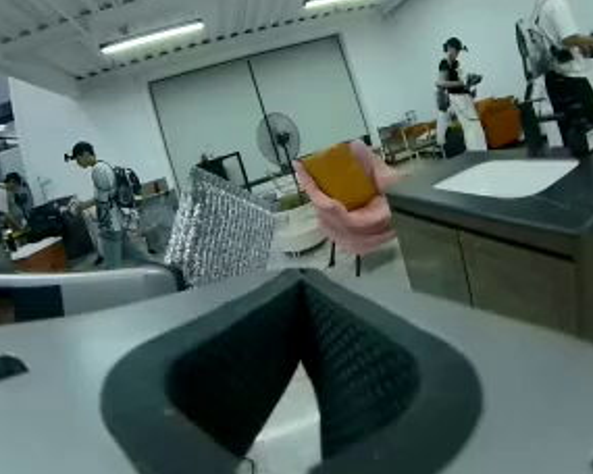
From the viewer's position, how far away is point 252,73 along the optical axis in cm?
431.1

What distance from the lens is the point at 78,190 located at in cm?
438.0

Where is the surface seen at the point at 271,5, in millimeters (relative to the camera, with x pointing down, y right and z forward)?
(-3031, -360, 3384)

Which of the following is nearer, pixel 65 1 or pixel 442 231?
pixel 442 231

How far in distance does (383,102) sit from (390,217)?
139.74 inches

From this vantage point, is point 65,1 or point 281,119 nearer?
point 65,1

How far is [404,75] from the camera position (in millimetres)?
4661

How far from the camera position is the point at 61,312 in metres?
0.118

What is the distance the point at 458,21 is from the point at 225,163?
3950 mm

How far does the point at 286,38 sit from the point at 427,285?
449.2 cm

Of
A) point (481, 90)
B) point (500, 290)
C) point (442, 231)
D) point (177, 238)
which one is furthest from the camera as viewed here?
point (481, 90)

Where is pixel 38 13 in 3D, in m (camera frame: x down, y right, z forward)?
(-1.895, -2.577, 1.991)

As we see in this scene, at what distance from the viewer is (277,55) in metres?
4.280

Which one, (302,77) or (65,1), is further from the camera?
(302,77)

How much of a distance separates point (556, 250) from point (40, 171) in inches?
231.69

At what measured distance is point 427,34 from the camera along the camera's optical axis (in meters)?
3.897

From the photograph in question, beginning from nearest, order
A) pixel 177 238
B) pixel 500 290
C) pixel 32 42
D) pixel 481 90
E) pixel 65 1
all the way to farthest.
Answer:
pixel 177 238 < pixel 500 290 < pixel 65 1 < pixel 32 42 < pixel 481 90

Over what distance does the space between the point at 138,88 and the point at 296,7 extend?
2736 millimetres

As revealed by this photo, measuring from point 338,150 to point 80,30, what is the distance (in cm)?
282.4

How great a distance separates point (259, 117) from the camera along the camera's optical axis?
453.6 cm

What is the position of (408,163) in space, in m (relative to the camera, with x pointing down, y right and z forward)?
(-1.001, 1.638, 4.339)

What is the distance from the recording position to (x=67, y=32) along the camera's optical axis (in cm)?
233.1

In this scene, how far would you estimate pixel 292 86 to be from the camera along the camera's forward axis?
4.468m
